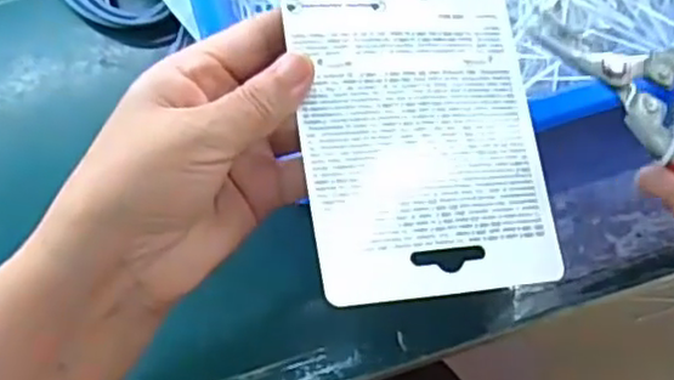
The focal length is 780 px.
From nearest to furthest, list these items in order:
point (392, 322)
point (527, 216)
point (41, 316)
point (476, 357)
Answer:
point (41, 316), point (527, 216), point (392, 322), point (476, 357)

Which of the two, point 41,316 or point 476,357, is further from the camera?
point 476,357

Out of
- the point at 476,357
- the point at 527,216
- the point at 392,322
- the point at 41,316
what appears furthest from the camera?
the point at 476,357

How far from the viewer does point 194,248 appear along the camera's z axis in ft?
0.961

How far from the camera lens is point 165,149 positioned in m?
0.271

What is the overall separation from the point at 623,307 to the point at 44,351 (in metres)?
0.954

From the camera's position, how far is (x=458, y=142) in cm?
31.0

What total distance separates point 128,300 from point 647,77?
8.62 inches

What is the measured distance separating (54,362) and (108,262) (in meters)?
0.041

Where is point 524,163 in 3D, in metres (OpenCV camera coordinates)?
(0.077, -0.011, 0.314)

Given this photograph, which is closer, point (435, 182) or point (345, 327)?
point (435, 182)

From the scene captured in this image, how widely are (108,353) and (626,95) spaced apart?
22.2 centimetres

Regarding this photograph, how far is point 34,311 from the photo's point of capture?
0.898ft

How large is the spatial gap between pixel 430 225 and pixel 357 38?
0.268 feet

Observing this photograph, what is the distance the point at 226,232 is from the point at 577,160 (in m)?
0.205

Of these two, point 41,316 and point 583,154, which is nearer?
point 41,316

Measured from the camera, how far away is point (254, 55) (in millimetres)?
310

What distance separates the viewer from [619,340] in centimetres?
108.1

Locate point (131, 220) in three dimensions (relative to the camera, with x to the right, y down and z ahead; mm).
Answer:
(-70, 10, 273)

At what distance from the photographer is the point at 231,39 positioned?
1.010 ft

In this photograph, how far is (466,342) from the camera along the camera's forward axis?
39.0 cm

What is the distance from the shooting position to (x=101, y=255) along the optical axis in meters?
0.273

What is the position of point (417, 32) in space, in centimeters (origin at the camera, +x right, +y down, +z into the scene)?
(3.4, -6.6, 32.0)
